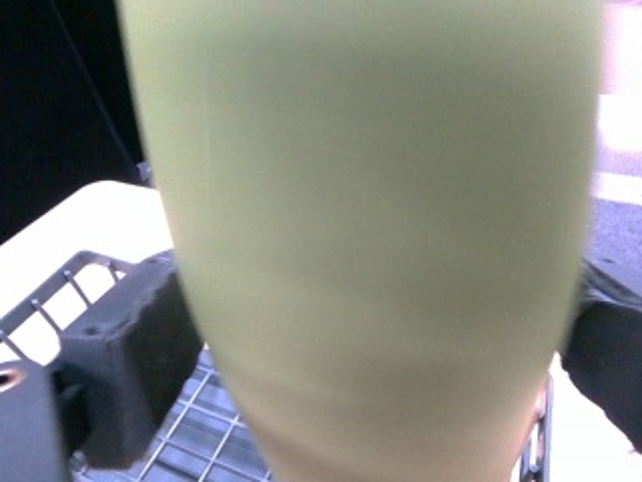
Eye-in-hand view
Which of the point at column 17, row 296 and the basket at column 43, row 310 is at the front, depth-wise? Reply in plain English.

Looks like the basket at column 43, row 310.

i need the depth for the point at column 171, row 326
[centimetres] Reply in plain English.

The point at column 171, row 326 sits about 8.1 cm away.

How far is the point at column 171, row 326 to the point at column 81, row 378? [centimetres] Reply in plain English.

Just about 1.7 cm.

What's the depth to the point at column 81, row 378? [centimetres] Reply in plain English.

About 6.9 cm.

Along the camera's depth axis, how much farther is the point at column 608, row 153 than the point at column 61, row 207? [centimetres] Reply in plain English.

Close to 113.7 cm.

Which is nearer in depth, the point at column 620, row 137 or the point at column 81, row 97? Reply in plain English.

The nearer one is the point at column 81, row 97.

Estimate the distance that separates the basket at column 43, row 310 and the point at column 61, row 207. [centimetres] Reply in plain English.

Best guess: 30.1 cm.

